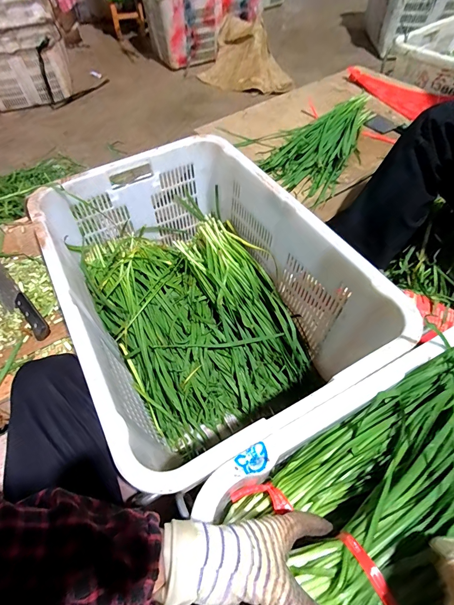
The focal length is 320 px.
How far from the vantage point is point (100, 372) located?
42.3 centimetres

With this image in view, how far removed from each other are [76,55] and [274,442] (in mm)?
2303

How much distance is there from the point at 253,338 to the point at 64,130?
1314 mm

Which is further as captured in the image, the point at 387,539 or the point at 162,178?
the point at 162,178

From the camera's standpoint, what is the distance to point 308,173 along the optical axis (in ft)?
2.567

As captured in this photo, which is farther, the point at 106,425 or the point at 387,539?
the point at 106,425

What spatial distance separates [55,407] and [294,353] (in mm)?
497

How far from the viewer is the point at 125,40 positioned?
183.8 centimetres

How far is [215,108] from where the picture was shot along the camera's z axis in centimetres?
152.0

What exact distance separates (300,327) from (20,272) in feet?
1.995

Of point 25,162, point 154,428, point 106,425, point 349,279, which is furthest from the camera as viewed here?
point 25,162

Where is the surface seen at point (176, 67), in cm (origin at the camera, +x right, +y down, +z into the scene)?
(-25.8, -118.0, 163.3)

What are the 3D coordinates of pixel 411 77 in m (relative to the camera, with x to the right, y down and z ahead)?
(0.565, -0.693, 1.042)

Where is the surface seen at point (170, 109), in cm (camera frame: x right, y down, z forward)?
(-25.7, -86.0, 143.9)

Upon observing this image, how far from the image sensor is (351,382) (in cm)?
41.0

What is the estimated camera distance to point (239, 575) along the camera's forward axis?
247mm

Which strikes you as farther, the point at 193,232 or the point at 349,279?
the point at 193,232

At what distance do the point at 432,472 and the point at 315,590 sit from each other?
170 millimetres

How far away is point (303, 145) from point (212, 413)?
27.32 inches

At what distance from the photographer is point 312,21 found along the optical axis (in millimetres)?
1861

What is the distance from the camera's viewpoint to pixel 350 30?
1897 millimetres

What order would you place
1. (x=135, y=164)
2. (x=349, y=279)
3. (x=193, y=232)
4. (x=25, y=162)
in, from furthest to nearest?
(x=25, y=162) > (x=193, y=232) > (x=135, y=164) > (x=349, y=279)

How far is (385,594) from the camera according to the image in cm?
27.0
